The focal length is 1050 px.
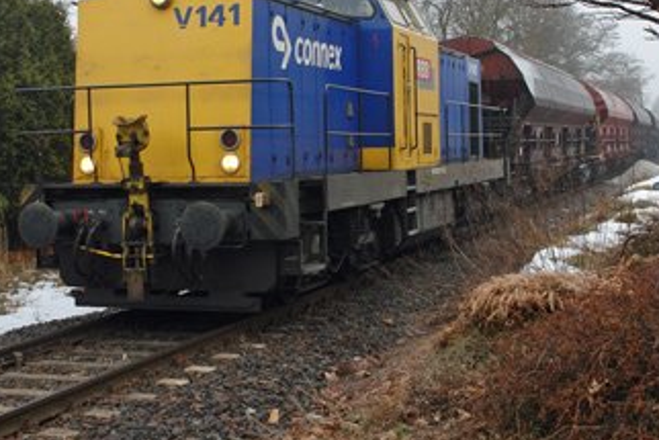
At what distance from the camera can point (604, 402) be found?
170 inches

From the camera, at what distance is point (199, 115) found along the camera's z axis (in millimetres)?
9470

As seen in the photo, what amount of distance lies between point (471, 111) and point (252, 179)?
7567 millimetres

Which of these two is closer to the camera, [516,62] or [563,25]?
[516,62]

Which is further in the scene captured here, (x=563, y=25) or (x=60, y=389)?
(x=563, y=25)

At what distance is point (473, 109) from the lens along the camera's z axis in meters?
16.3

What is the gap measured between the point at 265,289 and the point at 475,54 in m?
11.3

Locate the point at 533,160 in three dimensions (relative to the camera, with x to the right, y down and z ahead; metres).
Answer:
(3.91, -1.15, 20.36)

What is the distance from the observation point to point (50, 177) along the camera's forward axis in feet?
48.4

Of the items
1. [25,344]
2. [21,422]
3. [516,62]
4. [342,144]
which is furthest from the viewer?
[516,62]

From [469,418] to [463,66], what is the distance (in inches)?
441

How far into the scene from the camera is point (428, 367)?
7.06 metres

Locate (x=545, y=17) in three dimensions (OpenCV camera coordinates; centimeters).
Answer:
(955, -900, 4664)

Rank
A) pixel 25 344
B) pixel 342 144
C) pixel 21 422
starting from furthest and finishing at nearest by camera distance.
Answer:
pixel 342 144, pixel 25 344, pixel 21 422

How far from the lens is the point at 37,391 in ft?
24.3

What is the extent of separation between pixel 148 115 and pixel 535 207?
6638 mm

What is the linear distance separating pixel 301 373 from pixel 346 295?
3313 millimetres

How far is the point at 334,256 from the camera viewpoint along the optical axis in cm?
1146

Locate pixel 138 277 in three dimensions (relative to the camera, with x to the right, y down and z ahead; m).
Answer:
(-1.69, 0.50, 9.20)

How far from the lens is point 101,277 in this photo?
9598mm

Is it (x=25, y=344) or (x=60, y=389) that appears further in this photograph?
(x=25, y=344)

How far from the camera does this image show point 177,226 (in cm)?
881

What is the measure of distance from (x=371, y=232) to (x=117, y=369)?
457 centimetres
